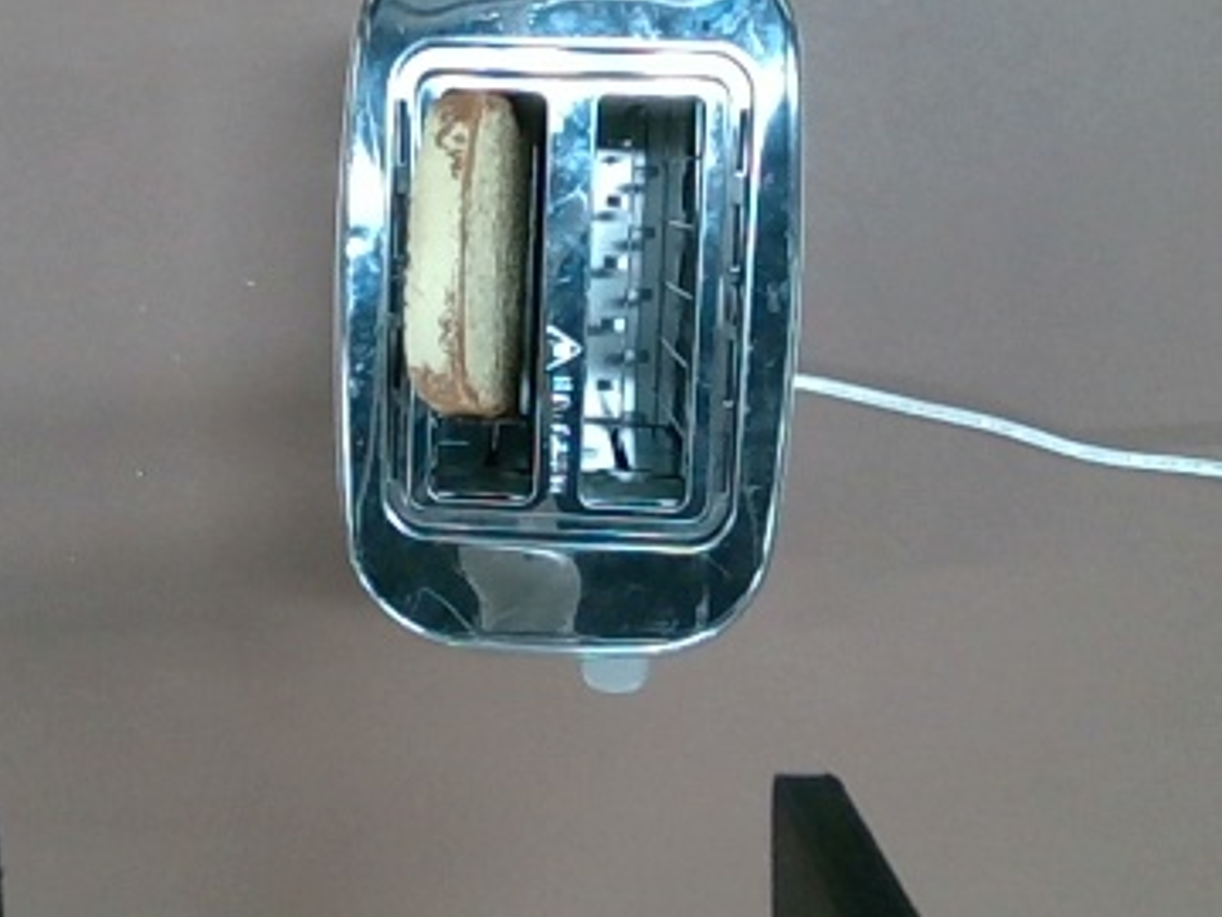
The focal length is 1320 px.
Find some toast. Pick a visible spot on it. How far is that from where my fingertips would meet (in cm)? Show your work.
Where the fingertips would meet: pixel (386, 803), depth ~ 16.4 cm
Toast: pixel (470, 253), depth ~ 42.6 cm
Ahead = object depth - fingertip depth = 42.6 - 16.4 = 26.2 cm
Right of the fingertips ~ 1.0 cm
Down from the fingertips ~ -8.3 cm
Distance = sqrt(ahead**2 + right**2 + down**2) = sqrt(26.2**2 + 1.0**2 + (-8.3)**2) = 27.5 cm
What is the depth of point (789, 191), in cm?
42.8
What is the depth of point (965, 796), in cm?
62.4
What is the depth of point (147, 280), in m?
0.622
